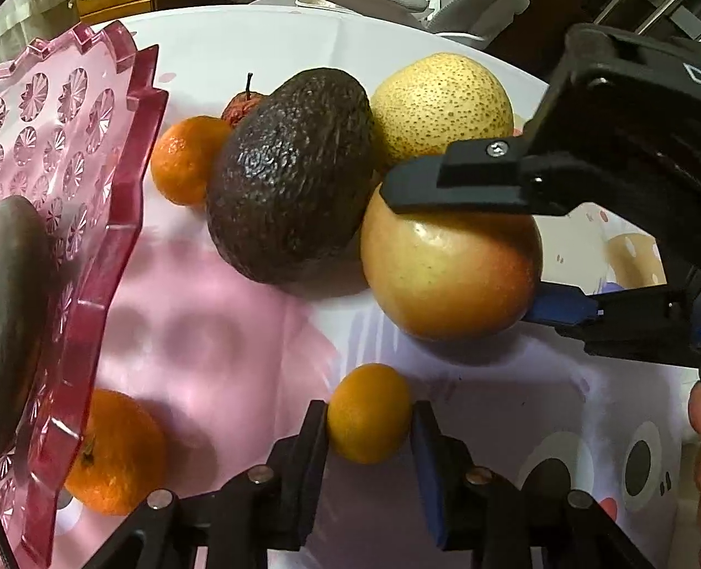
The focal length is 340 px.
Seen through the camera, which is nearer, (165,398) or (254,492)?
(254,492)

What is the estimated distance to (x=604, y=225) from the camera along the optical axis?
0.189 m

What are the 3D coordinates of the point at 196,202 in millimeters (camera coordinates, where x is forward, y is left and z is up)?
(123, 61, 34)

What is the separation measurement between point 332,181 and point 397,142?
3.6cm

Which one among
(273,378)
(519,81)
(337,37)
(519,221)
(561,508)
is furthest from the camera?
(519,81)

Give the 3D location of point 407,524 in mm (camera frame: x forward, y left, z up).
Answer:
(103, -21, -89)

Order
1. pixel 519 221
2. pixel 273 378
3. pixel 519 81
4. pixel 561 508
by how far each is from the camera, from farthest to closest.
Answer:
pixel 519 81
pixel 273 378
pixel 519 221
pixel 561 508

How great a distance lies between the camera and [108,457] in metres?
0.073

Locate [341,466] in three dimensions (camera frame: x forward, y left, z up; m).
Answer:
(0.107, 0.003, -0.063)

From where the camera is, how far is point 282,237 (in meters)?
0.102

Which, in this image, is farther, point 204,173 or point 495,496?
point 204,173

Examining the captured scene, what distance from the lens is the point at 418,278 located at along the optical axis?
0.315ft

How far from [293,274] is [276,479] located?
6.7 cm

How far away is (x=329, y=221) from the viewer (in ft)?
0.346

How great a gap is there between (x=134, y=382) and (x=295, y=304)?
68mm

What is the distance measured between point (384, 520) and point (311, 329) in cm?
7.7

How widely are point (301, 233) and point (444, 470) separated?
0.259 feet

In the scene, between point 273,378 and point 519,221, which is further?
point 273,378

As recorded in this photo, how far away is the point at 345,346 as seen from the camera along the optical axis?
0.123 meters

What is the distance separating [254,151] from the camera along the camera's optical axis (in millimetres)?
95

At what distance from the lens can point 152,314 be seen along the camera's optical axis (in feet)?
0.367

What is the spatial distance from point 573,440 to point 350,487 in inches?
4.45

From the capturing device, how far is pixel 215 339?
11.4 centimetres
